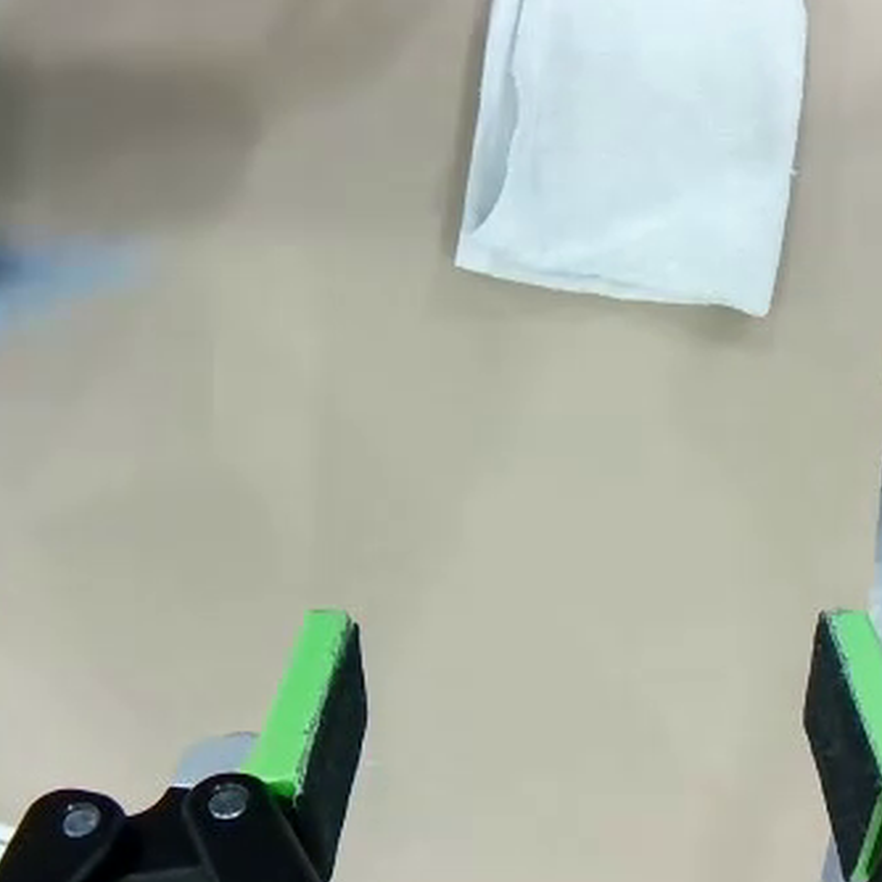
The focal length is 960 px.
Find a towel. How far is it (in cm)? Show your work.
Position in the image: (643, 88)
Endpoints: (481, 94), (795, 136)
Span in the image = √((795 − 481)² + (136 − 94)²) = 317 px
Actual span ≈ 17.2 cm
Distance = focal length × actual span ÷ span in the image = 960 × 17.2 ÷ 317 = 52.1 cm
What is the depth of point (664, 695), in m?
0.514
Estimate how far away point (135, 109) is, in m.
0.519
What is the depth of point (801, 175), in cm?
51.0
